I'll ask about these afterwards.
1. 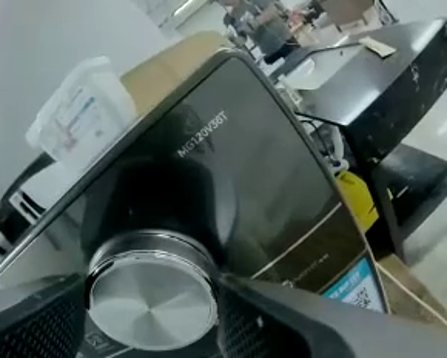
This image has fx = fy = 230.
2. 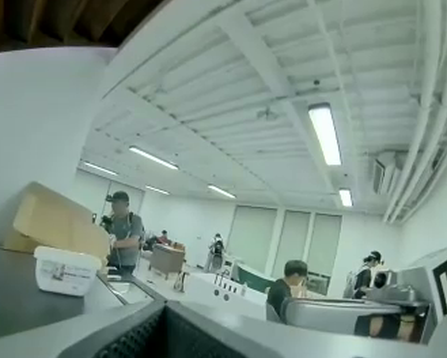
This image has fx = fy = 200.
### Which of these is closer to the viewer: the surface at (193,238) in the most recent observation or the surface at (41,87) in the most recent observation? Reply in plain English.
Should be the surface at (41,87) in the most recent observation.

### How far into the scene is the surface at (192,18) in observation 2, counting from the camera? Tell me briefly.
Maybe 119.7 cm.

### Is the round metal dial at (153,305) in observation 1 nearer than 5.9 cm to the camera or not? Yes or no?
no

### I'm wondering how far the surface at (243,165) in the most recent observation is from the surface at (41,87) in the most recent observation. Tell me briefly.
About 370.3 cm apart.

